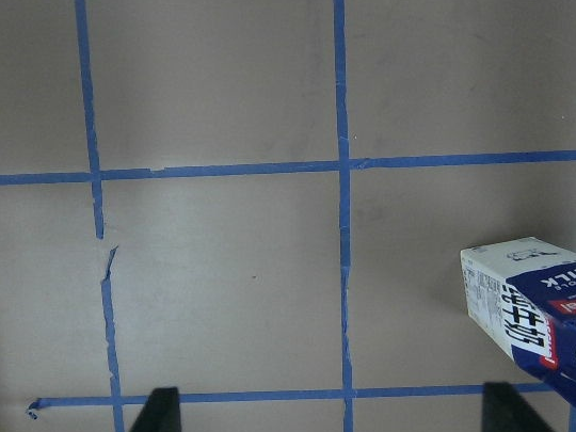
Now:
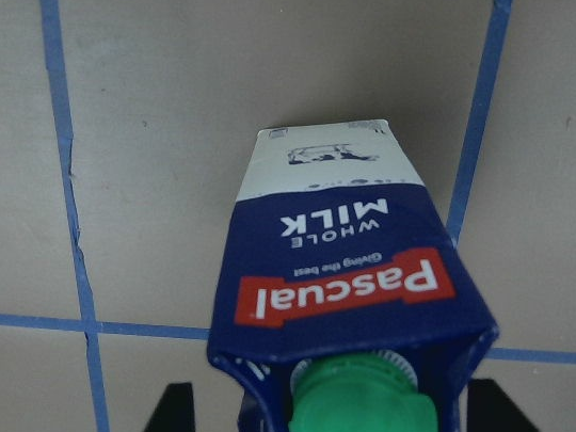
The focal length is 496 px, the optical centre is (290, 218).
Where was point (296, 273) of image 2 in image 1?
[569, 297]
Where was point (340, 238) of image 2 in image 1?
out of view
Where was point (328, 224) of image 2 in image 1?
[567, 279]
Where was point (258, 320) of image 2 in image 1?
[570, 312]
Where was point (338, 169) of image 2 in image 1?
[545, 259]
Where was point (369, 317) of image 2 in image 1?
out of view
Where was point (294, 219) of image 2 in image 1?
[547, 280]
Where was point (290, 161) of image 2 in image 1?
[514, 259]
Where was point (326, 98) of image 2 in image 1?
[499, 228]
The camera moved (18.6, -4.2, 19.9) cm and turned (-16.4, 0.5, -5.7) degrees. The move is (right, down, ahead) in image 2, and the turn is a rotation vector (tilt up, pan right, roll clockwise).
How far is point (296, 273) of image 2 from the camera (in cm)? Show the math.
Same point in image 1: (569, 297)
Lens distortion: small
With the camera's turn undone = (569, 297) rotated by (16.4, -0.5, 5.7) degrees = (558, 181)
Shift in x = 558 - 296 = 262 px
Pixels from centre = 558 - 290 = 268 px
Depth = (focal length · move right - pixels from centre · move ahead) / shift = (496 · 18.6 - 268 · 19.9) / 262 = (9225.6 - 5333.2) / 262 = 3892.4 / 262 = 14.9 cm
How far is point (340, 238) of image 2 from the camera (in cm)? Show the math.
Same point in image 1: out of view, so can't triangulate
Depth by eye ≈ 15.5 cm
